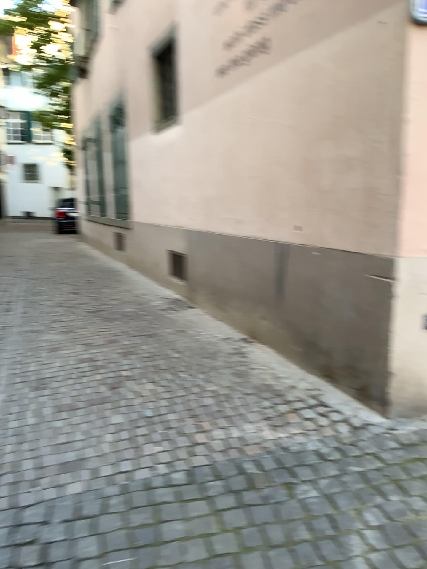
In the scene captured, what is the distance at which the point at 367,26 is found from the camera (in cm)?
259

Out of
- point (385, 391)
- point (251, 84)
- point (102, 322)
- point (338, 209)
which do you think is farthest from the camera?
point (102, 322)

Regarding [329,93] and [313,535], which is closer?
[313,535]

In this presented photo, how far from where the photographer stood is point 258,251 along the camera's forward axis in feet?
12.7

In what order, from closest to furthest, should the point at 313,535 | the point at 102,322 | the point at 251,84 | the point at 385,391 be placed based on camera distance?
the point at 313,535, the point at 385,391, the point at 251,84, the point at 102,322

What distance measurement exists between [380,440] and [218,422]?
0.88 meters

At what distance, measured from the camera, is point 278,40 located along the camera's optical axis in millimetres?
3234

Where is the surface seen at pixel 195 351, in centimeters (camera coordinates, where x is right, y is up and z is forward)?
(-14, -61, 392)

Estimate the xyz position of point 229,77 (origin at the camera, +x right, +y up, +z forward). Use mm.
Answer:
(143, 1746, 4109)

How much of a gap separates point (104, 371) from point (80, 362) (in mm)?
305

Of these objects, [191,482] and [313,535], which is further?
[191,482]

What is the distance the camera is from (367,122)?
266 cm

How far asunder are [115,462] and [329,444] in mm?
1084

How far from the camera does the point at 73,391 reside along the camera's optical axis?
10.5 ft

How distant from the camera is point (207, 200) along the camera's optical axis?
457 centimetres

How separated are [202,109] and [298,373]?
2694mm

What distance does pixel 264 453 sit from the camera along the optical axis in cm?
238

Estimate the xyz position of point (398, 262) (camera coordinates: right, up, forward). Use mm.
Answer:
(1013, 87, 2576)

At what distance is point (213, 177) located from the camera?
442cm

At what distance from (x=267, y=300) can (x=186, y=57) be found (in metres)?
2.71

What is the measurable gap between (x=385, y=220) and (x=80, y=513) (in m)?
2.09

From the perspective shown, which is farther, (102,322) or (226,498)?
(102,322)

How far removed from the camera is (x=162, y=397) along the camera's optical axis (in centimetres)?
306
